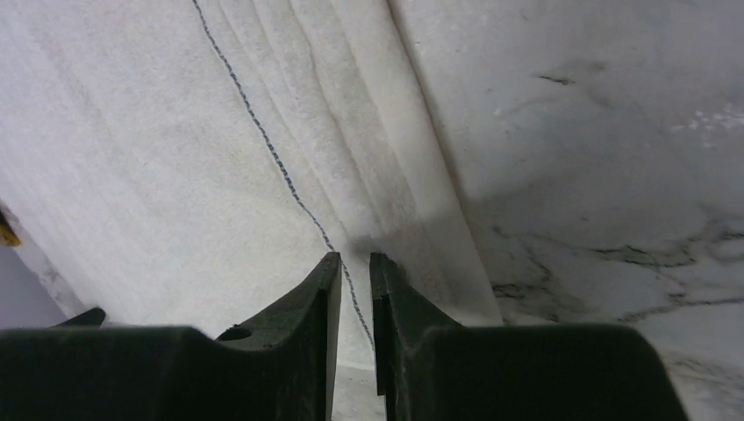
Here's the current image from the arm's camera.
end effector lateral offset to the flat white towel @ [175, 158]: 10 cm to the left
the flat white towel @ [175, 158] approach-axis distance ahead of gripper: 7 cm
